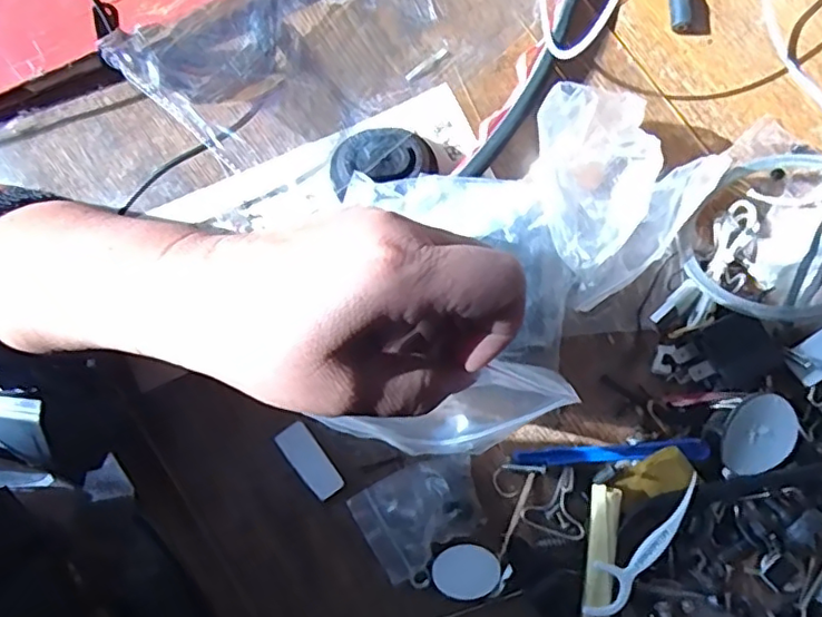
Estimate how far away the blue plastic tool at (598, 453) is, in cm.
28.8
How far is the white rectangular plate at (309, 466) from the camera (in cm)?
28.8
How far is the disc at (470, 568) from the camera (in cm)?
28.0
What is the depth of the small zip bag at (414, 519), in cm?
28.1
